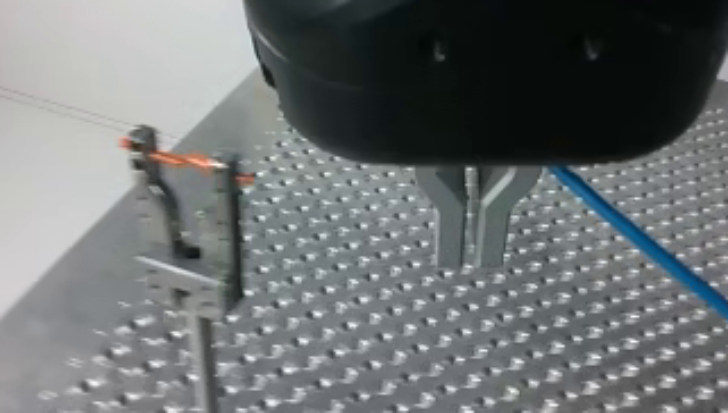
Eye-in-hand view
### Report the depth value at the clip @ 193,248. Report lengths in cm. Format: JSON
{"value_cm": 23.5}

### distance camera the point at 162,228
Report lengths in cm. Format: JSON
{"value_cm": 22.5}

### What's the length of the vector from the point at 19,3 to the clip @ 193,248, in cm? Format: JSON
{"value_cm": 149.2}

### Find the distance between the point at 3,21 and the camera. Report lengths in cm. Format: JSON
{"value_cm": 154.8}

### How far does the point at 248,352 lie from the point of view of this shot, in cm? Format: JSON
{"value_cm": 35.7}

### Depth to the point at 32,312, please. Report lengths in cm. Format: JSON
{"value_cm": 36.6}

